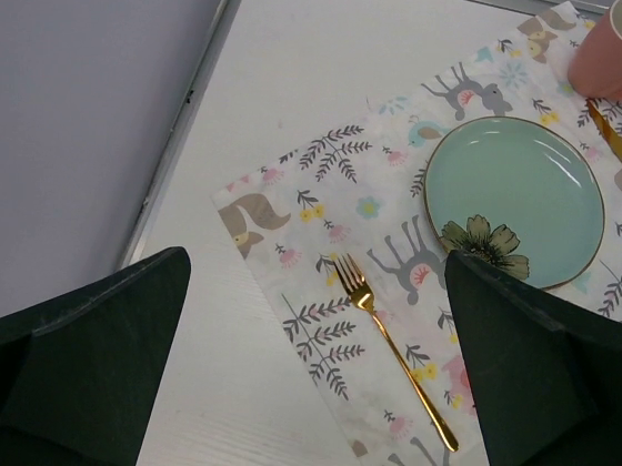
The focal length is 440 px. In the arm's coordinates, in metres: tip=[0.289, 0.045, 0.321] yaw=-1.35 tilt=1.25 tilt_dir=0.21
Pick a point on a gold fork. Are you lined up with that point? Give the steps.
Gold fork: pixel (353, 280)
Spot straight below the gripper: (315, 331)
Offset right in the image ≈ 0.038 m
Offset up in the image ≈ 0.051 m
Image right, in the arm's axes = (cos(yaw), sin(yaw)) = (cos(-1.35), sin(-1.35)) = (0.219, -0.976)
Image up, in the arm's axes = (-sin(yaw), cos(yaw)) = (0.976, 0.219)
Move = offset right × image right + offset up × image up = 0.038 × (0.219, -0.976) + 0.051 × (0.976, 0.219) = (0.058, -0.026) m
Goal = tip + move = (0.289, 0.045) + (0.058, -0.026) = (0.347, 0.019) m
Distance to move = √(0.058² + (-0.026)²) = 0.064 m
Lined up (within 0.02 m)? 0.064 ≥ 0.02, so no
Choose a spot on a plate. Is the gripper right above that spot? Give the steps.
Plate: pixel (519, 194)
Spot straight below the gripper: (315, 331)
Offset right in the image ≈ 0.224 m
Offset up in the image ≈ 0.148 m
Image right, in the arm's axes = (cos(yaw), sin(yaw)) = (cos(-1.35), sin(-1.35)) = (0.219, -0.976)
Image up, in the arm's axes = (-sin(yaw), cos(yaw)) = (0.976, 0.219)
Move = offset right × image right + offset up × image up = 0.224 × (0.219, -0.976) + 0.148 × (0.976, 0.219) = (0.194, -0.186) m
Goal = tip + move = (0.289, 0.045) + (0.194, -0.186) = (0.483, -0.141) m
Distance to move = √(0.194² + (-0.186)²) = 0.269 m
Lined up (within 0.02 m)? 0.269 ≥ 0.02, so no
